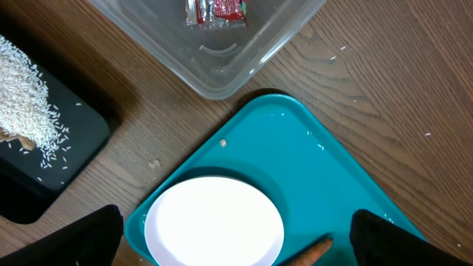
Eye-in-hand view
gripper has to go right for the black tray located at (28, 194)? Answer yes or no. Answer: no
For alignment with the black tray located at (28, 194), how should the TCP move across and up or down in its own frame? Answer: left 10.7 inches and down 5.3 inches
